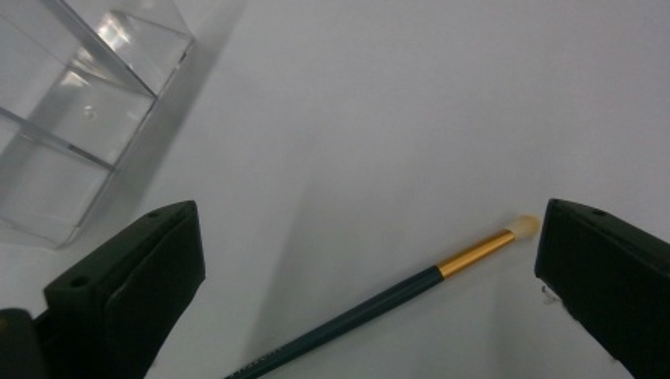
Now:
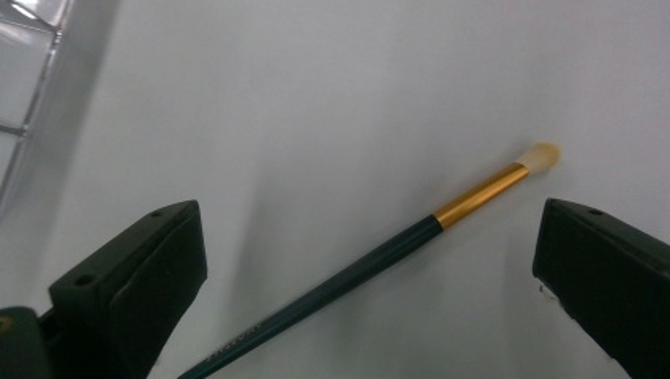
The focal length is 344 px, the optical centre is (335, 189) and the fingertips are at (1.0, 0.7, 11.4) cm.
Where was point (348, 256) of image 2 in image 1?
[360, 296]
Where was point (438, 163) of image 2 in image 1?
[441, 223]
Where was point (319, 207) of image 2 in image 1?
[339, 252]
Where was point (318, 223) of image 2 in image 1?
[337, 265]
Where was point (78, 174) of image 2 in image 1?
[148, 206]
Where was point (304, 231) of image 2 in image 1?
[324, 272]
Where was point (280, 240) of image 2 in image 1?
[302, 279]
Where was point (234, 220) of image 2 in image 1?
[267, 259]
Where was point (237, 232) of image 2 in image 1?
[268, 270]
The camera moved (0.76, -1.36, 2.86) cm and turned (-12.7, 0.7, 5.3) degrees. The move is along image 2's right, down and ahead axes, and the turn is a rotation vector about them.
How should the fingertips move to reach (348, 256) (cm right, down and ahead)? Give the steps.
Same point in image 1: (360, 296)
Lens distortion: small
With the camera's turn undone = (360, 296) rotated by (12.7, -0.7, -5.3) degrees = (361, 214)
Parallax in y = 214 − 256 = -42 px
Pixels from centre = 214 − 189 = 25 px
Depth = (focal length × move down − pixels from centre × move ahead) / parallax = (344 × (-1.36) − 25 × 2.86) / (-42) = (-467.84 − 71.5) / (-42) = -539.34 / (-42) = 12.8 cm
Right of the camera = (x − centre x) × depth / focal length = (348 − 335) × 12.8 / 344 = 0.5 cm
Down from the camera = (y − centre y) × depth / focal length = (256 − 189) × 12.8 / 344 = 2.5 cm
From the fingertips = (right, down, depth) − fingertips = (0.5, 2.5, 12.8) − (1.0, 0.7, 11.4) = (-0.5, 1.8, 1.4) cm
Is that point where the fingertips would close? no
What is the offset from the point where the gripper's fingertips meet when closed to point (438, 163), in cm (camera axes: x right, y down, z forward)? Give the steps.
Same point in image 1: (441, 223)
Lens distortion: small
With the camera's turn undone = (441, 223) rotated by (12.7, -0.7, -5.3) degrees = (436, 137)
Parallax in y = 137 − 163 = -26 px
Pixels from centre = 137 − 189 = -52 px
Depth = (focal length × move down − pixels from centre × move ahead) / parallax = (344 × (-1.36) − (-52) × 2.86) / (-26) = (-467.84 − (-148.72)) / (-26) = -319.12 / (-26) = 12.3 cm
Right of the camera = (x − centre x) × depth / focal length = (438 − 335) × 12.3 / 344 = 3.7 cm
Down from the camera = (y − centre y) × depth / focal length = (163 − 189) × 12.3 / 344 = -0.9 cm
From the fingertips = (right, down, depth) − fingertips = (3.7, -0.9, 12.3) − (1.0, 0.7, 11.4) = (2.7, -1.6, 0.9) cm
Is that point where the fingertips would close? maybe
